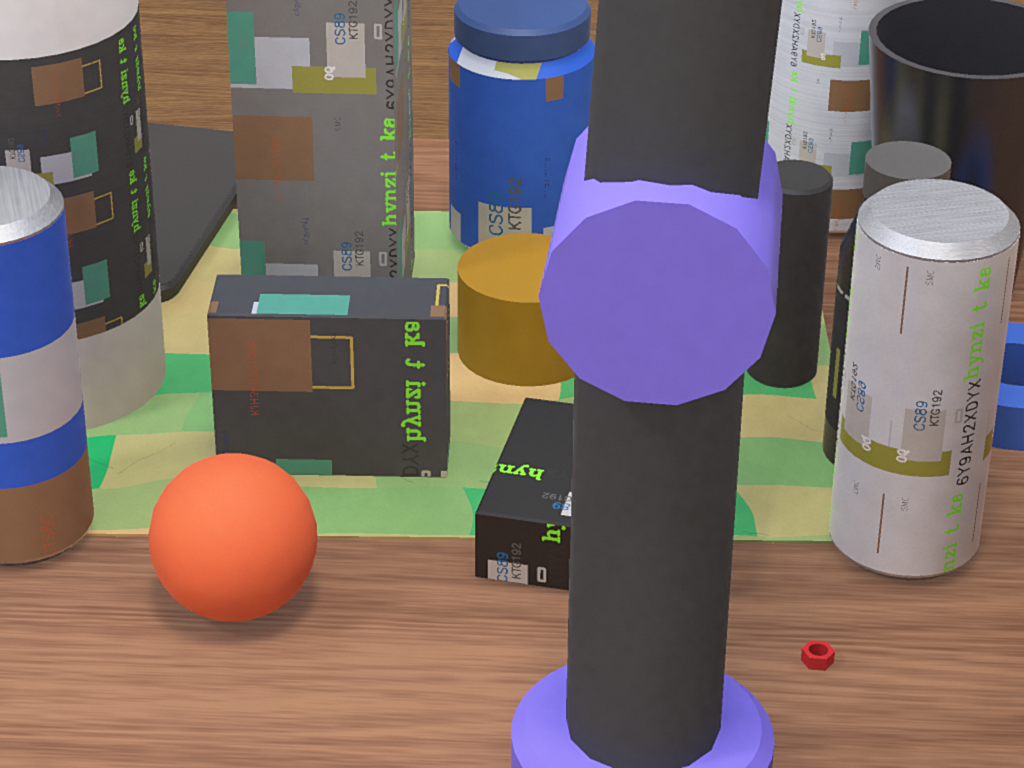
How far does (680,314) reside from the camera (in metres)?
0.64

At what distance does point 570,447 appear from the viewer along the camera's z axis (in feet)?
2.92

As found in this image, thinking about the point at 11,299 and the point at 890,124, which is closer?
the point at 11,299

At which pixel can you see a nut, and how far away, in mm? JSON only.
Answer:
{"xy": [817, 655], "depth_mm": 836}

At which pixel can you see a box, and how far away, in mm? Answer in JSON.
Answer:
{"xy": [332, 373], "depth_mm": 899}

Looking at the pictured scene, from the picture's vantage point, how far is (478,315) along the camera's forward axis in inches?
38.17

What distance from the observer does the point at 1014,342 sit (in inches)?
38.35

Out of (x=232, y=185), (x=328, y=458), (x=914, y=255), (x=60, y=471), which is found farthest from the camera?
(x=232, y=185)

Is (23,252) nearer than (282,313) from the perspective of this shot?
Yes

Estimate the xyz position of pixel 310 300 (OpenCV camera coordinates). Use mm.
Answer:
(-72, -30, 895)

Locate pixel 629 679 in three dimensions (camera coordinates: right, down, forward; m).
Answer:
(0.034, 0.085, 0.714)

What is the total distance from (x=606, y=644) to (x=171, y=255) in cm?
39.8

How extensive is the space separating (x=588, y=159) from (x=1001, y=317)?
0.23 metres

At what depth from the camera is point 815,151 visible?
1061 millimetres

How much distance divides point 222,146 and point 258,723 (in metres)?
0.40

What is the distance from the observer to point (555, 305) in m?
0.64

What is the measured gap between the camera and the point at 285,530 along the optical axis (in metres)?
0.82

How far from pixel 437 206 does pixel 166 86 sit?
187.1 centimetres

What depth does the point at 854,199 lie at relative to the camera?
1.07 meters
